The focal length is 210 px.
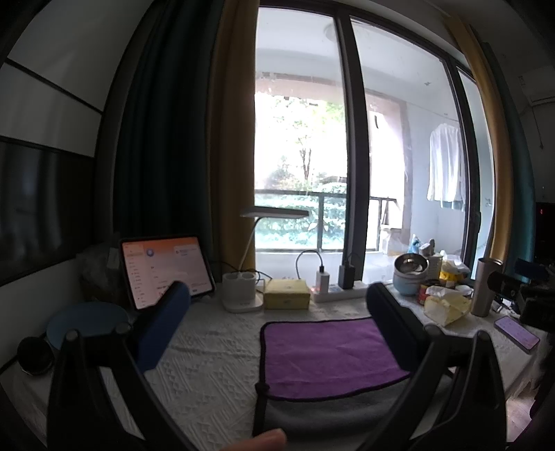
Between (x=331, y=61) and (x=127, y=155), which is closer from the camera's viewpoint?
(x=127, y=155)

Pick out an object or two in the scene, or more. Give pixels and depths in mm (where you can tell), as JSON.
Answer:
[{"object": "purple towel", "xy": [326, 354], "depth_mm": 331}, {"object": "white textured tablecloth", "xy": [208, 357], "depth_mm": 307}, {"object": "blue dish", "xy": [87, 319]}, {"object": "phone", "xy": [517, 333]}]

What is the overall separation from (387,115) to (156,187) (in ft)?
5.021

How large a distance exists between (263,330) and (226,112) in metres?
0.585

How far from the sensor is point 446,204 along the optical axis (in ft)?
5.250

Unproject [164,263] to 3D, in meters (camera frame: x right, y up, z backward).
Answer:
(-0.283, -0.100, -0.478)

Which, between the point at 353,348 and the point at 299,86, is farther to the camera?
the point at 299,86

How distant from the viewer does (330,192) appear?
2.661ft

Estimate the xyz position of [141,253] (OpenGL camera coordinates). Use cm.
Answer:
(-32.7, -7.1, -43.9)

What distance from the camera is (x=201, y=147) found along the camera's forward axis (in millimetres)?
529

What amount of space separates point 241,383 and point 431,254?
2.334 ft

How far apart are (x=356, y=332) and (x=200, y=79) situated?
2.514 ft

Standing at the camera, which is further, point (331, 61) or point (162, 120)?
point (331, 61)

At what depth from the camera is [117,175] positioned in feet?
1.666

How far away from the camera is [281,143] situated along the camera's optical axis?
2.498ft

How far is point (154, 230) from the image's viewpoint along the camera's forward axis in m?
0.579

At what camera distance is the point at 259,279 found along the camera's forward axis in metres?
0.692

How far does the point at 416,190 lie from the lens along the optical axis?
5.647 ft
